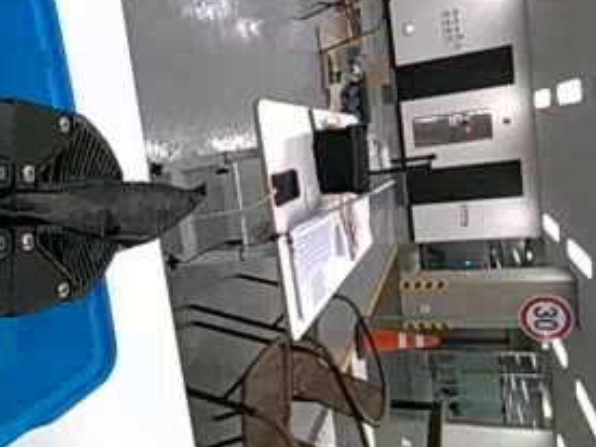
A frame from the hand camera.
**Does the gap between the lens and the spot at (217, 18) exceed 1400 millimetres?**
Yes.

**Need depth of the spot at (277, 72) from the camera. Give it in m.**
Roughly 3.25 metres.

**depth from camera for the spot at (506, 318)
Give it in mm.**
Roughly 7313 millimetres.

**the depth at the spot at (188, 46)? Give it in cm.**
Roughly 218 centimetres.

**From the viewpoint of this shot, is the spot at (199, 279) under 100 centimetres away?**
No.

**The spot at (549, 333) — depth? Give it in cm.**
Roughly 475 centimetres.

